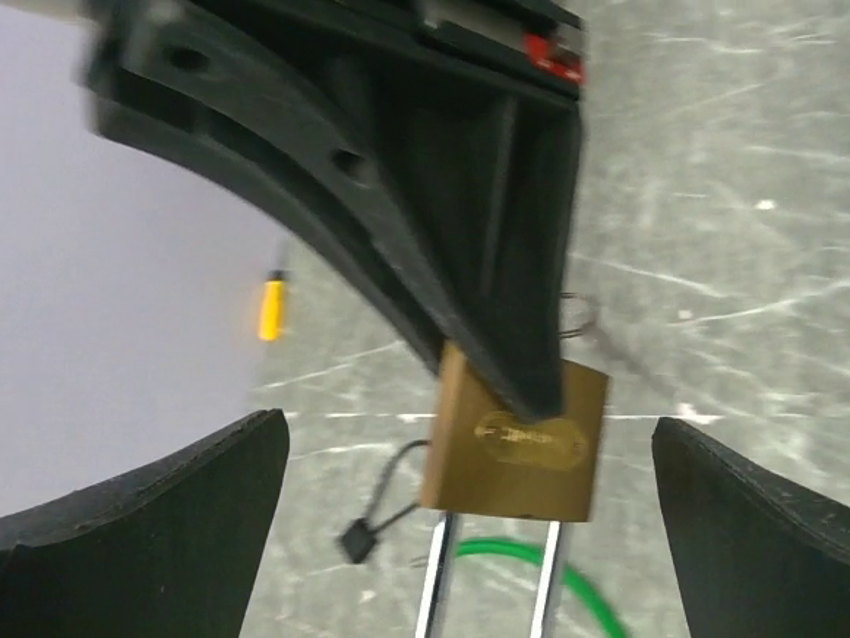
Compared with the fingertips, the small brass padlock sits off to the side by 1.0 cm right.
